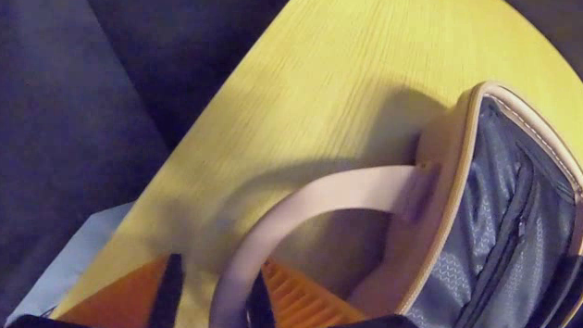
farthest of the point at (x=264, y=43) and the point at (x=93, y=286) - The point at (x=264, y=43)
further back: the point at (x=295, y=172) or the point at (x=165, y=232) - The point at (x=295, y=172)
Euclidean distance the point at (x=165, y=232) to the point at (x=264, y=43) - 16.4 centimeters
farther object (the point at (x=409, y=183) | the point at (x=317, y=94)) - The point at (x=317, y=94)
measured depth of the point at (x=189, y=203) - 16.1 centimeters
